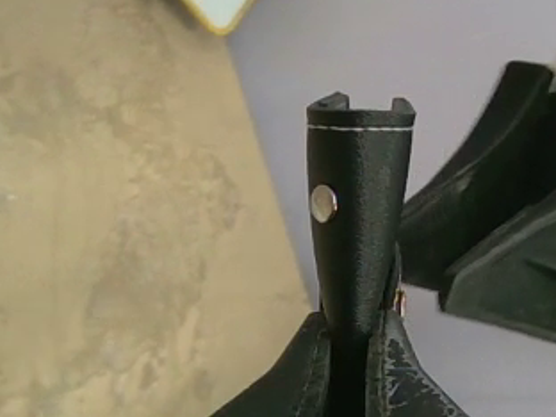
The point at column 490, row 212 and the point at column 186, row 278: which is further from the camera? point at column 186, row 278
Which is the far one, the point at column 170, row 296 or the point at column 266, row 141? point at column 266, row 141
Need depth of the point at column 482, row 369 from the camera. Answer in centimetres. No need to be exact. 74
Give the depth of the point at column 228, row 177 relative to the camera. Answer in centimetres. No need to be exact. 69
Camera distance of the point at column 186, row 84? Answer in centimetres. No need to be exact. 66
